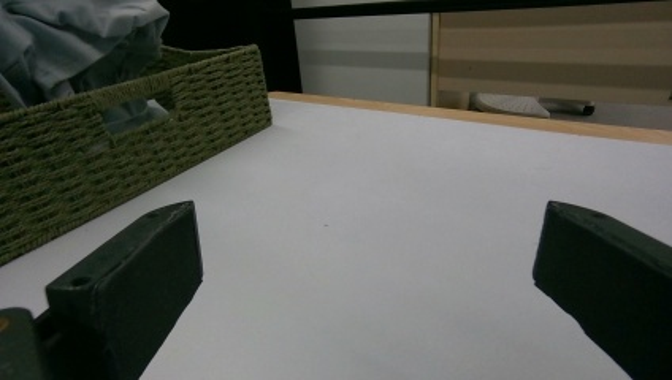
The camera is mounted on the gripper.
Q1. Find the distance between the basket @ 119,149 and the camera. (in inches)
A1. It's 14.3 inches away.

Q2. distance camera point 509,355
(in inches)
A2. Point 509,355 sits about 7.4 inches away.

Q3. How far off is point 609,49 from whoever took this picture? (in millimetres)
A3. It's 1163 millimetres away.

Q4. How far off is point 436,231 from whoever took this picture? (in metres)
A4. Looks like 0.284 metres.

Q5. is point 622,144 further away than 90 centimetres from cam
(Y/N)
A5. N

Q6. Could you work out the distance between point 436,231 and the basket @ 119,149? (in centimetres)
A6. About 33.2 centimetres apart.

